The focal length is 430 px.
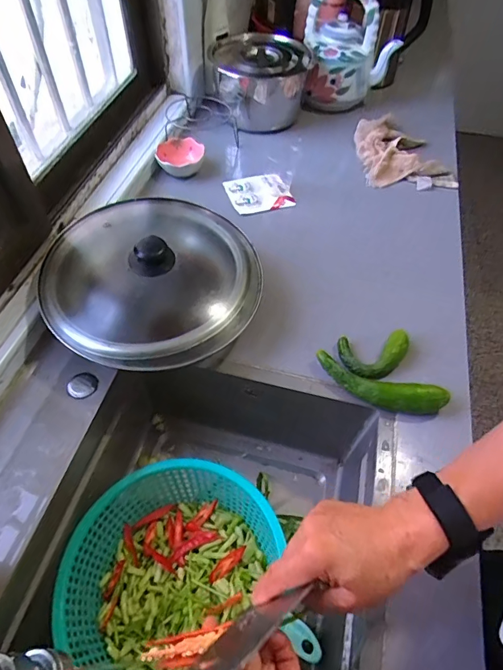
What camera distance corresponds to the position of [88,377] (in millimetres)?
573

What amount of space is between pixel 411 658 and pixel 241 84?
37.76 inches

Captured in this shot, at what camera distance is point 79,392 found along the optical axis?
0.561m

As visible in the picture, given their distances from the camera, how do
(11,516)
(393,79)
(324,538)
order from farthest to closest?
1. (393,79)
2. (11,516)
3. (324,538)

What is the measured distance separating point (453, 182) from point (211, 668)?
0.887 m

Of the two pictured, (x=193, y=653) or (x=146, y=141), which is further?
(x=146, y=141)

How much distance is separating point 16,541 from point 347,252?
694 millimetres

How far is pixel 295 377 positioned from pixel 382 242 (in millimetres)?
393

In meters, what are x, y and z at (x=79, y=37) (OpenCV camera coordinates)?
(-0.357, -0.619, 0.885)

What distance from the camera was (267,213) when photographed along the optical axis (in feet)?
2.579

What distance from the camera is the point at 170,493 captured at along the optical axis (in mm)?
631

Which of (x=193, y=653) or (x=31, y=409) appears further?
(x=31, y=409)

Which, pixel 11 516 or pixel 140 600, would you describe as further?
pixel 140 600

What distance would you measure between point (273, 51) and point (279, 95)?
107 mm

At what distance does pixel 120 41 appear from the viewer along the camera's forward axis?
853mm

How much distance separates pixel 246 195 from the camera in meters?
0.803

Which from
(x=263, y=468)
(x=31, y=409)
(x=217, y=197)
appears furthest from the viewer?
(x=217, y=197)

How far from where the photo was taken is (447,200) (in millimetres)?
839

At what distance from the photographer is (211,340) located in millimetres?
556

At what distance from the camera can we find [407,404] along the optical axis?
0.537 metres

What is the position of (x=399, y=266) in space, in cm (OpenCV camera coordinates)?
(29.1, -13.5, 83.5)

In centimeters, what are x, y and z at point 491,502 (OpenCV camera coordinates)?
(19.4, 13.5, 34.3)

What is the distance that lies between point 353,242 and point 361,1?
50.2 cm
